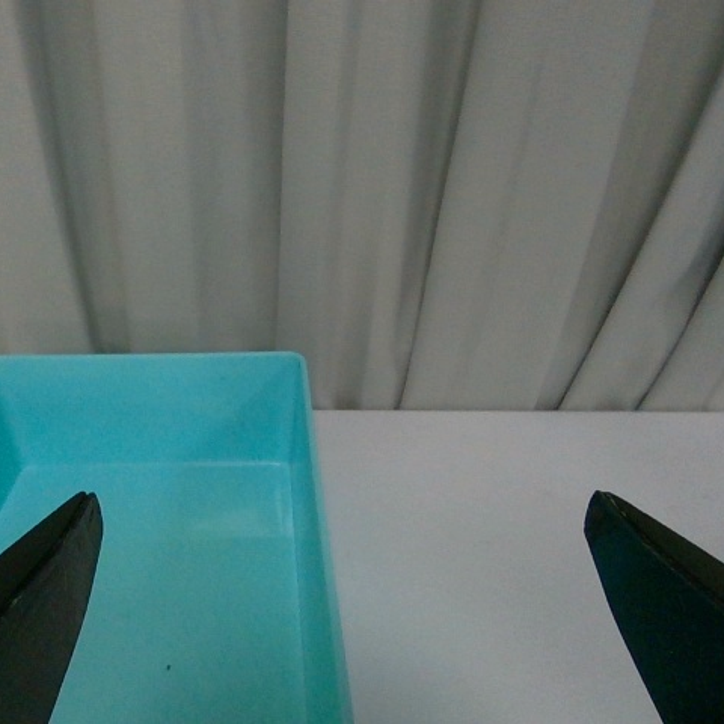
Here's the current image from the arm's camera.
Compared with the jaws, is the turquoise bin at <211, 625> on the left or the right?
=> left
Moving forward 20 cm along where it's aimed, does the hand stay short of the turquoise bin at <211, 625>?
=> nope
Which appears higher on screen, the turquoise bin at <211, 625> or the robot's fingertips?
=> the robot's fingertips
